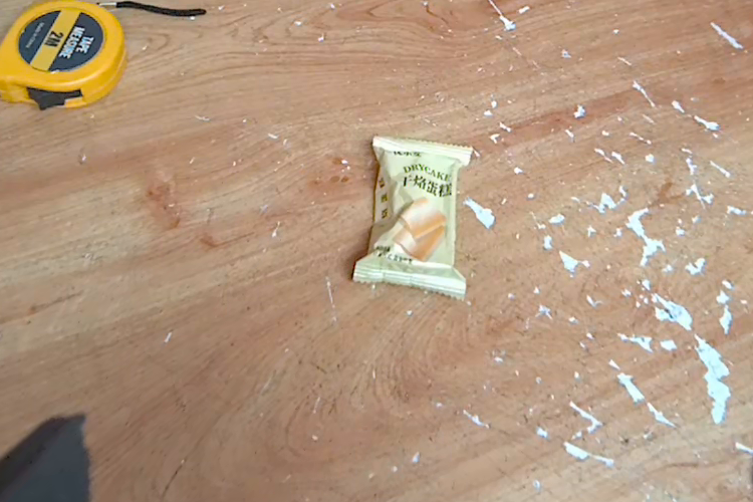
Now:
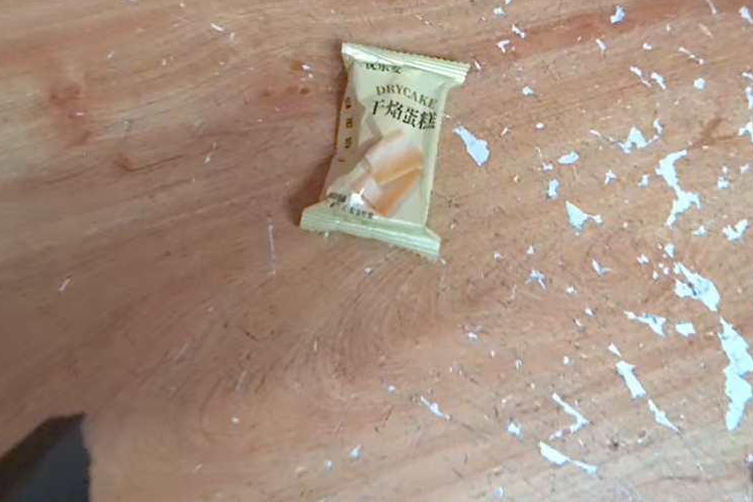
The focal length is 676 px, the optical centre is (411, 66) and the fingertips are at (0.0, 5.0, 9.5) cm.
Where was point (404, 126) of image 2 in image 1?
[427, 194]
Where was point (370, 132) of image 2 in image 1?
[403, 199]
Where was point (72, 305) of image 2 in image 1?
[175, 353]
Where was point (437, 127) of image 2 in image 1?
[452, 196]
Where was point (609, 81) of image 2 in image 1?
[580, 160]
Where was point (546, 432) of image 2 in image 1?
[569, 433]
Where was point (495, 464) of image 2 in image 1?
[530, 461]
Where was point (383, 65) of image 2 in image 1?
[406, 152]
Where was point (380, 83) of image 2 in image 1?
[406, 164]
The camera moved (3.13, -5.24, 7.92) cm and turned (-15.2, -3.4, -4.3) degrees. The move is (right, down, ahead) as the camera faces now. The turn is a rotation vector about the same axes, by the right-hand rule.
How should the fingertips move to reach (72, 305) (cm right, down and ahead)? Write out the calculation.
Same point in image 1: (175, 353)
Lens distortion: small
Corrected for the turn = (175, 353) rotated by (15.2, 3.4, 4.3) degrees = (221, 140)
Shift in y = 140 - 305 = -165 px
Pixels from centre = 140 - 66 = 74 px
Depth = (focal length * move down - pixels from centre * move ahead) / shift = (676 * (-5.24) - 74 * 7.92) / (-165) = (-3542.24 - 586.08) / (-165) = -4128.32 / (-165) = 25.0 cm
Right of the camera ≈ -12.6 cm
Down from the camera ≈ 8.3 cm
Offset = (right, down, depth) - fingertips = (-12.6, 8.3, 25.0) - (0.0, 5.0, 9.5) = (-12.6, 3.3, 15.5) cm
Is that point where the fingertips would close? no
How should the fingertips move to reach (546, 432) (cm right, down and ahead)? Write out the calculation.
Same point in image 1: (569, 433)
Lens distortion: small
Corrected for the turn = (569, 433) rotated by (15.2, 3.4, 4.3) degrees = (575, 240)
Shift in y = 240 - 432 = -192 px
Pixels from centre = 240 - 66 = 174 px
Depth = (focal length * move down - pixels from centre * move ahead) / shift = (676 * (-5.24) - 174 * 7.92) / (-192) = (-3542.24 - 1378.08) / (-192) = -4920.32 / (-192) = 25.6 cm
Right of the camera ≈ 5.1 cm
Down from the camera ≈ 13.0 cm
Offset = (right, down, depth) - fingertips = (5.1, 13.0, 25.6) - (0.0, 5.0, 9.5) = (5.1, 8.0, 16.1) cm
Is that point where the fingertips would close? no
